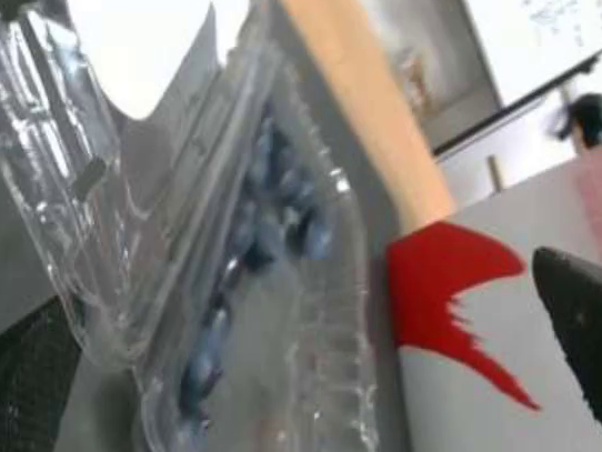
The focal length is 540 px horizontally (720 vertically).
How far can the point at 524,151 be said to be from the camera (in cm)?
312.9

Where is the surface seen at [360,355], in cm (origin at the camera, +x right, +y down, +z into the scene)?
(3.6, 6.0, 33.7)

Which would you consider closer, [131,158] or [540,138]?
[131,158]

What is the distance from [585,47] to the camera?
112.02 inches

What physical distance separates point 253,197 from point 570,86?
307.2 centimetres

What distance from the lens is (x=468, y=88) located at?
3354 mm

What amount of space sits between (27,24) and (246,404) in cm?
13.3

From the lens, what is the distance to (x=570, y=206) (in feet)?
1.195

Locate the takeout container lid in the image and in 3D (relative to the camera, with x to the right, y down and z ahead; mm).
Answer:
(157,22), at (-66, -70, 244)

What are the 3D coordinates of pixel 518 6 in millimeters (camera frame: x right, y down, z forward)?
(1045, -798, 2711)

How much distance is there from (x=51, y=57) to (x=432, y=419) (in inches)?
11.16

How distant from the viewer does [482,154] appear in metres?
3.117

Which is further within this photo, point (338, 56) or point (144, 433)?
point (338, 56)

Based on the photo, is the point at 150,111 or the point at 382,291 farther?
the point at 382,291

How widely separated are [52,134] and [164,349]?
0.065 metres

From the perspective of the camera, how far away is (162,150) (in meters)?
0.216

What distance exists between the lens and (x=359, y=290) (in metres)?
0.369

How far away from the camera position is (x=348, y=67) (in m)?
0.523
